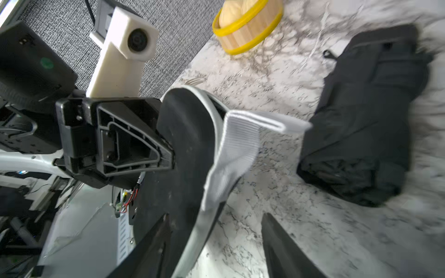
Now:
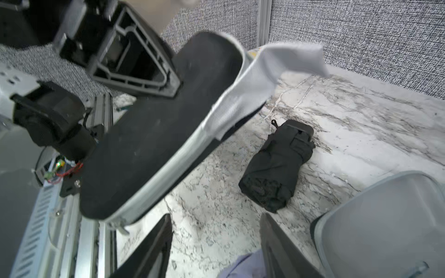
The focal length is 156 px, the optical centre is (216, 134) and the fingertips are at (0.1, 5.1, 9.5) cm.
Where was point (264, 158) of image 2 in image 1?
[326, 125]
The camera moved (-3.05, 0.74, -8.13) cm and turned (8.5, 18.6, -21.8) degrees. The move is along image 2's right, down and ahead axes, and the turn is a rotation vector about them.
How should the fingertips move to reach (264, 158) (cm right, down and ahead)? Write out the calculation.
Same point in image 1: (326, 125)
Lens distortion: small, but non-square pixels can throw off triangulation
Estimated depth ≈ 25.2 cm
Right of the camera ≈ 7.7 cm
Down from the camera ≈ 3.6 cm
Offset = (right, down, depth) − fingertips = (7.7, 3.6, 25.2) − (0.1, 5.1, 9.5) = (7.6, -1.5, 15.7) cm
Would the fingertips close on that exact spot? no
